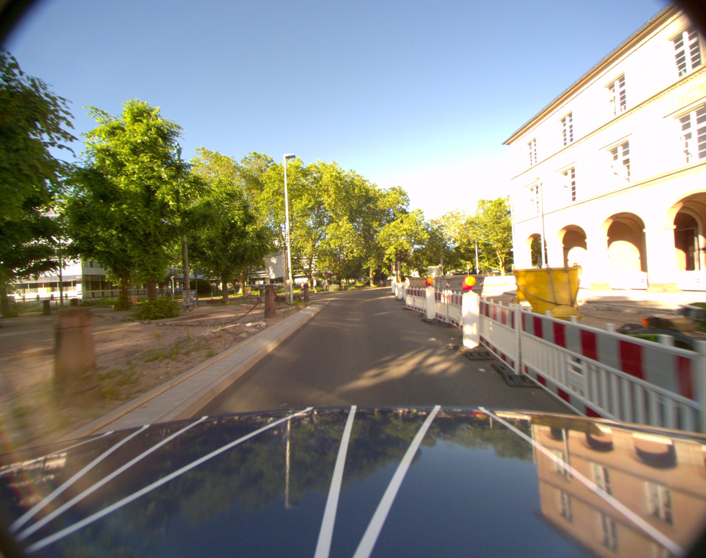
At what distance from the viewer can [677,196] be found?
12.0 m

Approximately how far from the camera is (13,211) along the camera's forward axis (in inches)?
199

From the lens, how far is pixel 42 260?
671 inches

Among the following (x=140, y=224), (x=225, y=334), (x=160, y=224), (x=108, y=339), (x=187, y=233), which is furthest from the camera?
(x=187, y=233)

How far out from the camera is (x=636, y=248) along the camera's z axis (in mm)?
16313

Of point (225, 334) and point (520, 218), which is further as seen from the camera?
point (520, 218)

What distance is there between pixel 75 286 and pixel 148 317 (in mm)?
39344

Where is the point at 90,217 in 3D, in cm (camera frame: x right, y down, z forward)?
(-1012, -247, 952)

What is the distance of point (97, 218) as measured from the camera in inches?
384

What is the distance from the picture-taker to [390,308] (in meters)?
13.9

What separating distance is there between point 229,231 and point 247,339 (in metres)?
13.5

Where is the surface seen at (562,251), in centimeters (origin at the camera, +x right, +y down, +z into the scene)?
(1569, -229, 1872)

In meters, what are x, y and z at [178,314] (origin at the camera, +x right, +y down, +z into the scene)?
(-9.80, 1.80, 13.85)

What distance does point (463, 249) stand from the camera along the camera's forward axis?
4592 cm

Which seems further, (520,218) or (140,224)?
(520,218)

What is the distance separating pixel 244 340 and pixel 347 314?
6.18 m

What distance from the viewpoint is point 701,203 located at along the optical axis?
506 inches

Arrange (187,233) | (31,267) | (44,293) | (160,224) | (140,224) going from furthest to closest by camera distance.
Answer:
(44,293)
(31,267)
(187,233)
(160,224)
(140,224)

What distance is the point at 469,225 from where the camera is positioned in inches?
1514

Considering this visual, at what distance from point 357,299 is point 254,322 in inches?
495

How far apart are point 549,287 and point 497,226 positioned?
1583 inches

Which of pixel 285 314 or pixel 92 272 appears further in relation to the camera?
pixel 92 272

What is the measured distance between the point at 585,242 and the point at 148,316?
2924 centimetres
